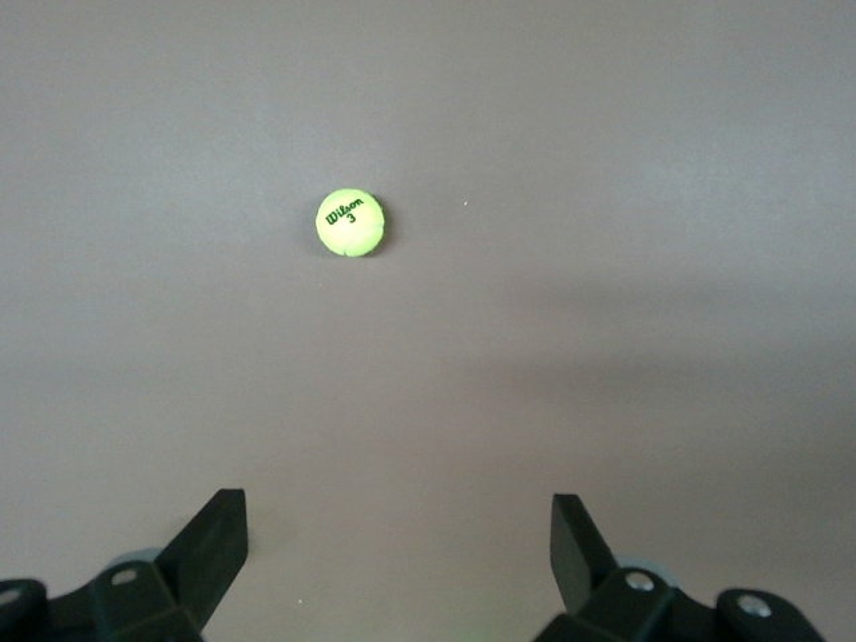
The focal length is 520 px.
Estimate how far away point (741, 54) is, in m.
0.533
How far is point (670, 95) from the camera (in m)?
0.541
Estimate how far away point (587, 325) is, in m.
0.586
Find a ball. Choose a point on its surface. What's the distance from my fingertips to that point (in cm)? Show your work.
Where the fingertips would meet: pixel (399, 522), depth ≈ 16.4 cm
Ball: pixel (349, 221), depth ≈ 50.9 cm
Forward = object depth − fingertip depth = 50.9 − 16.4 = 34.5 cm
Right of the fingertips ≈ -7.1 cm
Down from the fingertips ≈ -16.6 cm
Total distance = √(forward² + right² + down²) = √(34.5² + (-7.1)² + (-16.6)²) = 38.9 cm
